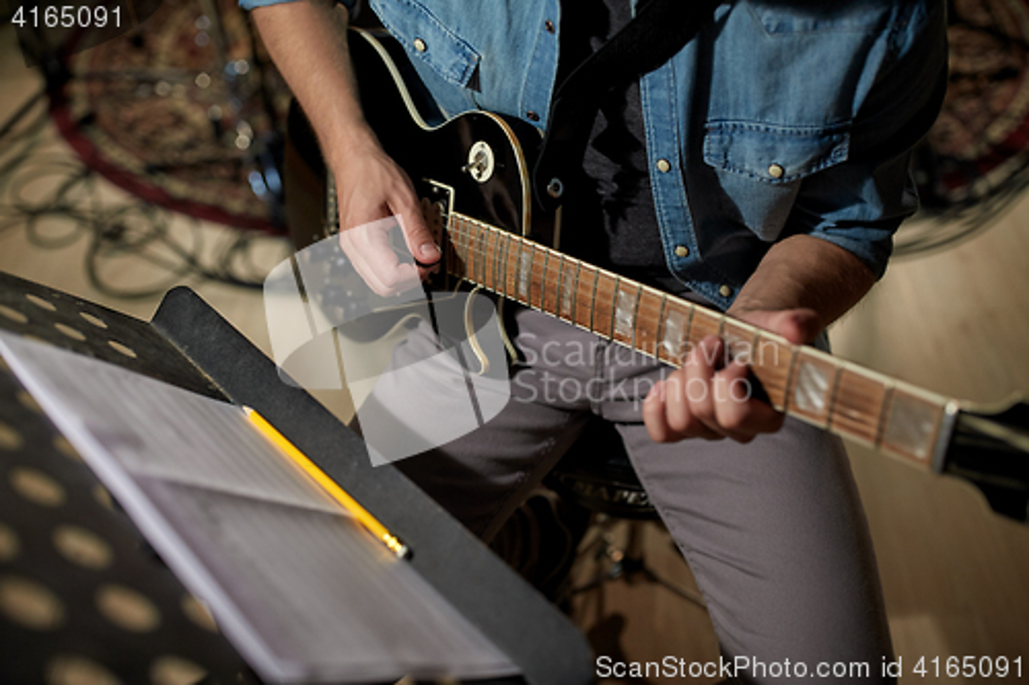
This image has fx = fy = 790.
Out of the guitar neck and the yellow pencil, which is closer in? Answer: The yellow pencil is nearer the lens.
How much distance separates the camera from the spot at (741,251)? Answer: 31.6 in from the camera.
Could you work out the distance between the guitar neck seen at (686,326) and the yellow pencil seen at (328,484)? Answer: Roughly 11.7 in.
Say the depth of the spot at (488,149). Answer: It's about 30.4 in away.
